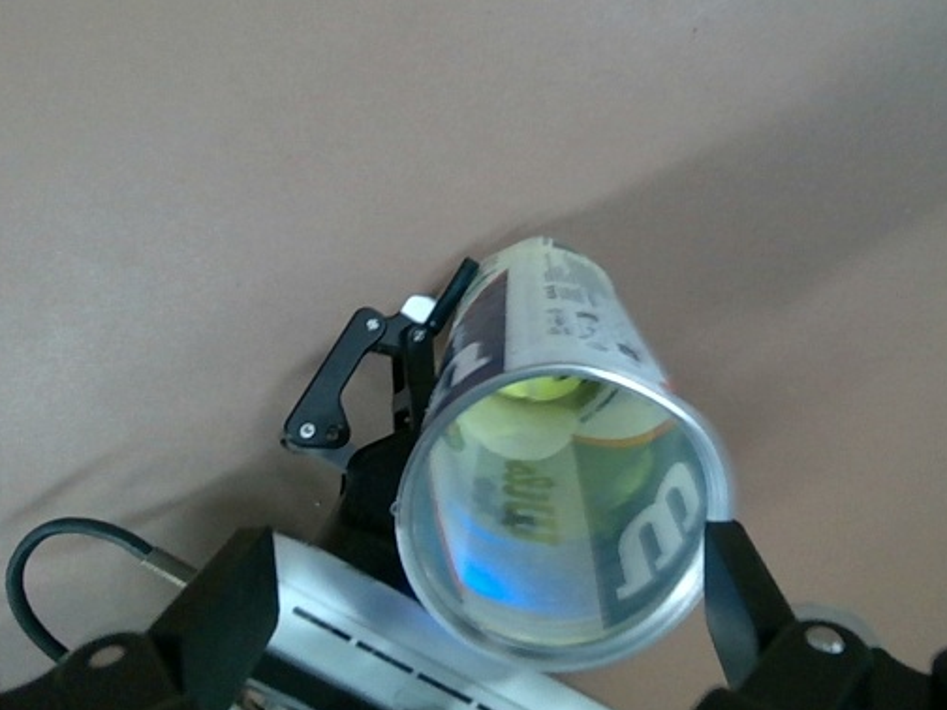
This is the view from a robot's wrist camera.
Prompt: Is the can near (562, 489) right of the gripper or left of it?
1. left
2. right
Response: 2

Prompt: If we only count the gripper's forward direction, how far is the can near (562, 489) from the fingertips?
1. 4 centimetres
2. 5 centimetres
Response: 2

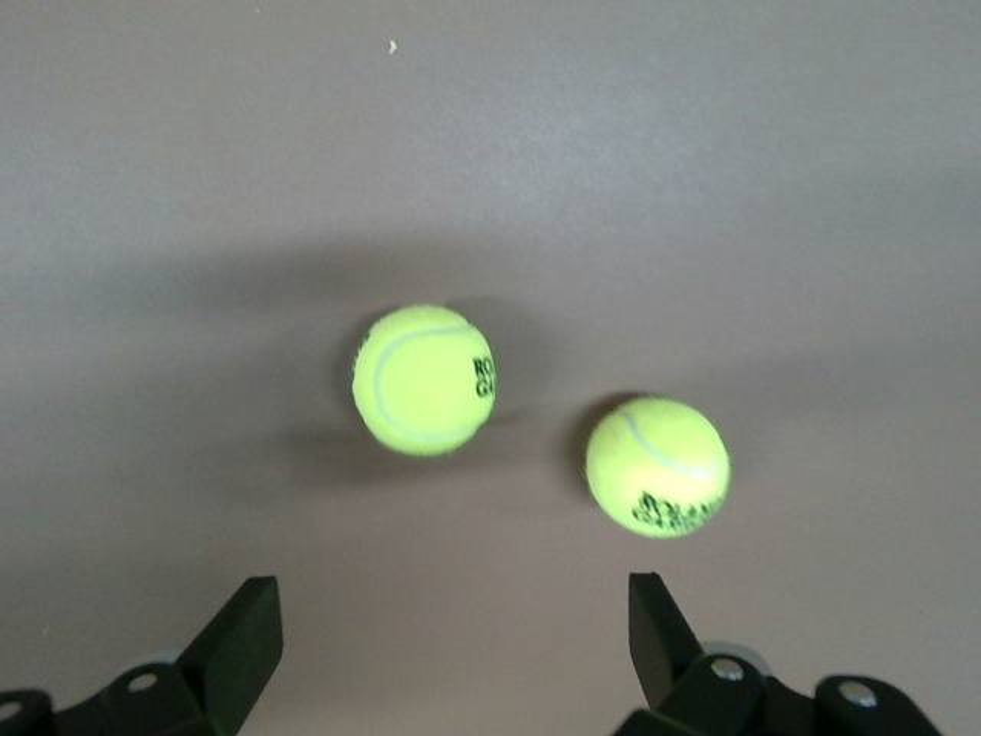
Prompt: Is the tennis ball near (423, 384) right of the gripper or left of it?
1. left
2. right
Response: 1

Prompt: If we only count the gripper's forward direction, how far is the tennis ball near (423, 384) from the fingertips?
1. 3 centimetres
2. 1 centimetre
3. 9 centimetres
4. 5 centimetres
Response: 3

